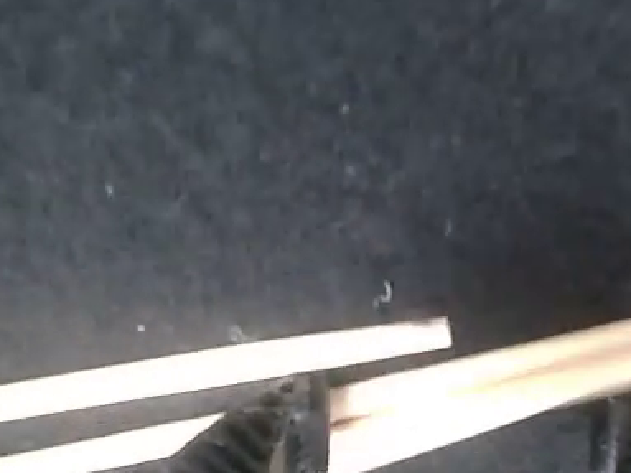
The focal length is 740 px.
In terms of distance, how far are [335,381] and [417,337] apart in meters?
0.018

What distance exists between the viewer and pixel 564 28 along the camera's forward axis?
0.097m

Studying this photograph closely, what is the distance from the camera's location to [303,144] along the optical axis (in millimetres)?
112

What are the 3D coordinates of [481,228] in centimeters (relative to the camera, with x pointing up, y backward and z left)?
(0.1, -11.4, -2.6)

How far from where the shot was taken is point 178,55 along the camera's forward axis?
0.109 metres

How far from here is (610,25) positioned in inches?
3.75

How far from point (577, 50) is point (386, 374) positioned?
2.47 inches

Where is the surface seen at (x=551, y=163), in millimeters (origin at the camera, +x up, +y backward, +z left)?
(11, -106, -34)

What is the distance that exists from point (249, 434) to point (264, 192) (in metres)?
0.037

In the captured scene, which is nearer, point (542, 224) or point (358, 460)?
point (542, 224)

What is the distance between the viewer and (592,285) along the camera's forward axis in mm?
115

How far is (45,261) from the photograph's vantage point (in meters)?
0.132

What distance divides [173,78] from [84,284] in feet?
0.139

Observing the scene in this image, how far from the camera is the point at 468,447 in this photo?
0.132m

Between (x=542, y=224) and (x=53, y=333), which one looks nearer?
(x=542, y=224)

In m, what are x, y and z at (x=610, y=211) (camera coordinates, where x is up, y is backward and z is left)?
(0.004, -0.108, -0.044)

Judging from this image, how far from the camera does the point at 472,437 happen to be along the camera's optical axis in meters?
0.130

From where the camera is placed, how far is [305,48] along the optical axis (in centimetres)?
10.5

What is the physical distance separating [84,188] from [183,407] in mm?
44

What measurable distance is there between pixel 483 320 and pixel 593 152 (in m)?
0.034
